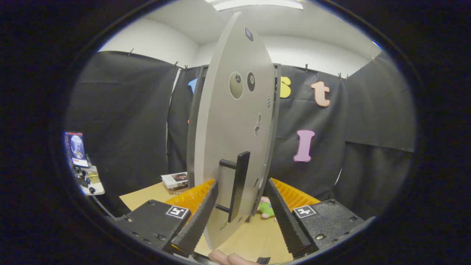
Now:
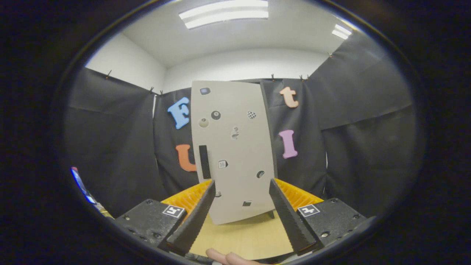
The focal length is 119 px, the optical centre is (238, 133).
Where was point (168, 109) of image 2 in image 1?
[189, 83]
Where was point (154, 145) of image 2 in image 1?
[168, 115]
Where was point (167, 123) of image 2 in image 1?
[186, 96]
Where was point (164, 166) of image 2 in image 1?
[173, 139]
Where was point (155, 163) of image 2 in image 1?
[164, 134]
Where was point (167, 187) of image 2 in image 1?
[171, 160]
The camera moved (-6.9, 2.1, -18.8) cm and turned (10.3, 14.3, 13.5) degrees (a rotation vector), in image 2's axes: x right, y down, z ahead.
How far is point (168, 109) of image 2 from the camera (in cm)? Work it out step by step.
Same point in image 1: (189, 83)
Lens distortion: too large to triangulate
Estimated depth ≈ 114.1 cm
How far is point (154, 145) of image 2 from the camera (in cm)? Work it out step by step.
Same point in image 1: (168, 115)
Lens distortion: too large to triangulate
Estimated depth ≈ 106.1 cm
